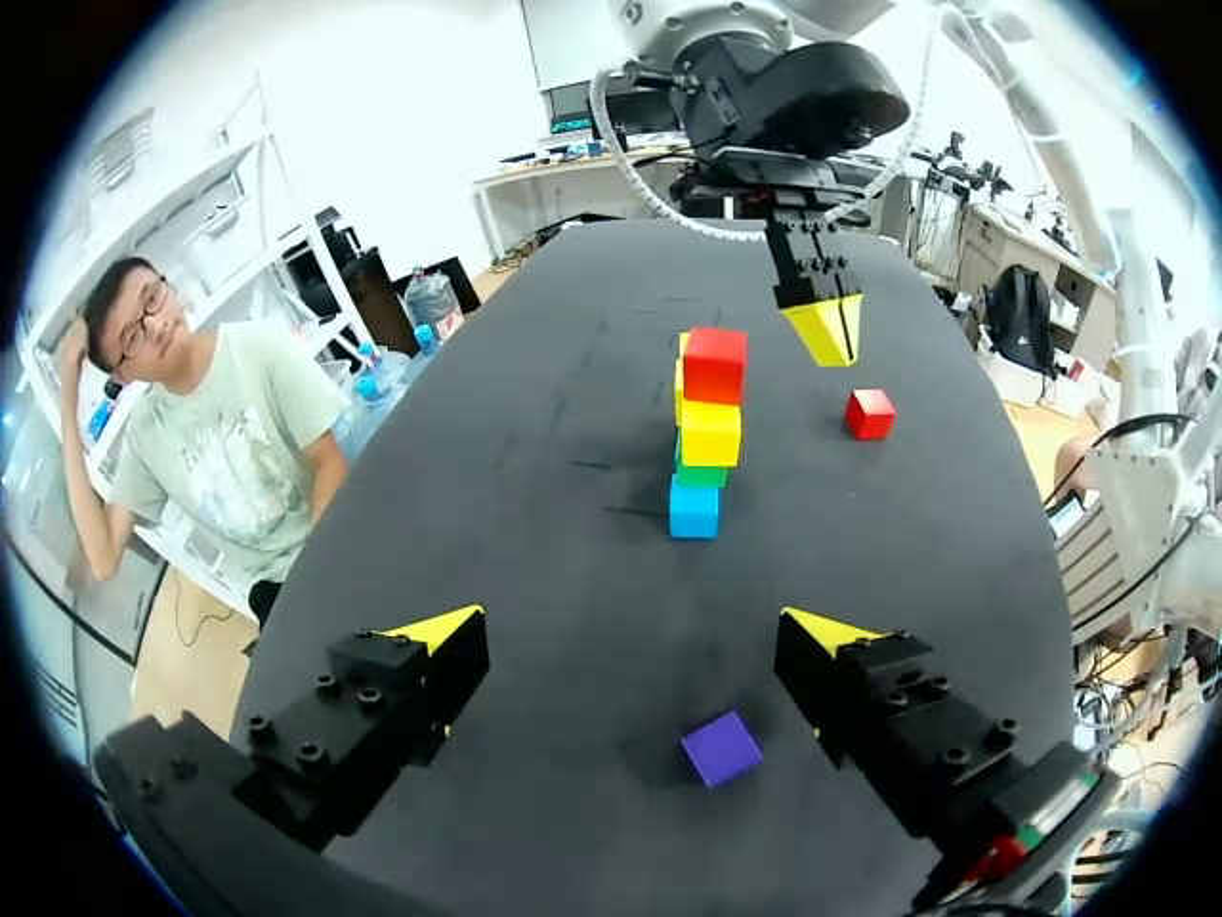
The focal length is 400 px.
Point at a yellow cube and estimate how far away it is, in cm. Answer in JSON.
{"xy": [711, 428], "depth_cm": 20.2}
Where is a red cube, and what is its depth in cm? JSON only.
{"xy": [715, 358], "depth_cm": 19.0}
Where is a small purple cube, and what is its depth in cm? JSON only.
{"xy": [722, 749], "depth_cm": 15.4}
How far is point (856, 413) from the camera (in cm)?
28.6
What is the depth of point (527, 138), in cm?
246.8
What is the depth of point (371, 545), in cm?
28.5
